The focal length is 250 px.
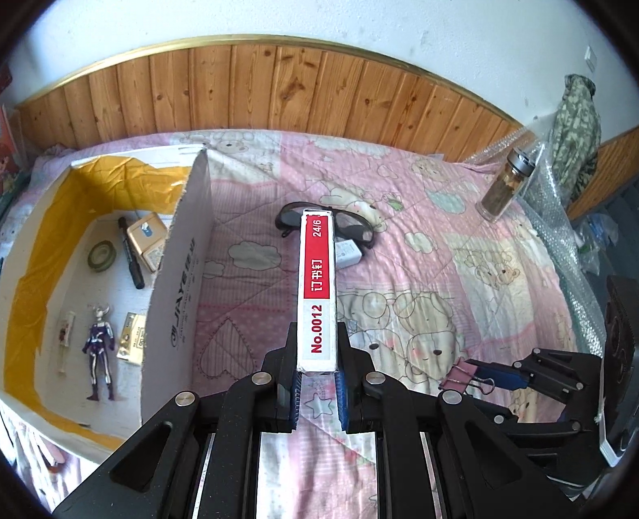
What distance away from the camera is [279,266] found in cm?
30.5

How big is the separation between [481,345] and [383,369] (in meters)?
0.165

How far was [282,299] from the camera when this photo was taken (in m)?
0.280

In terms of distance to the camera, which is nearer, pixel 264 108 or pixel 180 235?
pixel 180 235

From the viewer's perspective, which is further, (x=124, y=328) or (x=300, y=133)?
(x=300, y=133)

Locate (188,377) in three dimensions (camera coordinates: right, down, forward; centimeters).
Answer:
(-12.2, 11.0, 19.3)

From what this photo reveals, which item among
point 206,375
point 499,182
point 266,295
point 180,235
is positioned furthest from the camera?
point 499,182

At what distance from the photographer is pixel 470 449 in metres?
0.042

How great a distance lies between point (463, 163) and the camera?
635 millimetres

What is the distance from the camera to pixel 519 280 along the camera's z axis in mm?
368

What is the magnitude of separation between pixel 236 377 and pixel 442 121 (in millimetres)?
699

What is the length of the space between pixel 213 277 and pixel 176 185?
0.128 metres

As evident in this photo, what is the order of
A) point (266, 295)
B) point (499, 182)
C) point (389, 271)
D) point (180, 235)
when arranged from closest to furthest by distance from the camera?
point (180, 235) → point (266, 295) → point (389, 271) → point (499, 182)

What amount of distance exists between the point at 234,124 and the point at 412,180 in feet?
1.361

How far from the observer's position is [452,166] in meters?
0.608

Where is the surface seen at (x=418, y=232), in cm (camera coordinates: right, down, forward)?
(16.5, -4.6, 39.6)

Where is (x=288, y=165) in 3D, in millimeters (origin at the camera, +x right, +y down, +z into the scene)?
(-56, -170, 429)

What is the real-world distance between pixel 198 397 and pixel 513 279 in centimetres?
52.3

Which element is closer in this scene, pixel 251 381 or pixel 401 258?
pixel 251 381

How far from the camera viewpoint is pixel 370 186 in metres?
0.448

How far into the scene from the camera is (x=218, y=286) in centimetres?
27.4

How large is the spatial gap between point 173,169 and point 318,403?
307mm

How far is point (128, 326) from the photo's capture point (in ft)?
0.637
